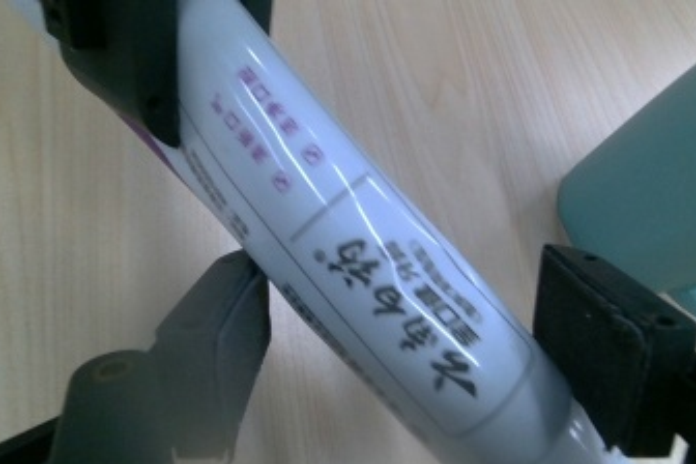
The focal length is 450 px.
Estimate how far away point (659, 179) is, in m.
0.164
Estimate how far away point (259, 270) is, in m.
0.082
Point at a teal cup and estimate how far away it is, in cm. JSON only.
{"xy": [680, 195], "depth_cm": 15.9}
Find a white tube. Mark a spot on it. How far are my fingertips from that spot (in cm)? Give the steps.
Where the fingertips would meet: pixel (397, 274), depth ≈ 11.2 cm
White tube: pixel (380, 284), depth ≈ 7.8 cm
Ahead = object depth - fingertip depth = 7.8 - 11.2 = -3.4 cm
Right of the fingertips ≈ -0.6 cm
Down from the fingertips ≈ 0.0 cm
Distance = √(ahead² + right² + down²) = √((-3.4)² + (-0.6)² + 0.0²) = 3.5 cm
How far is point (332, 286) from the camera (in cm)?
8.0
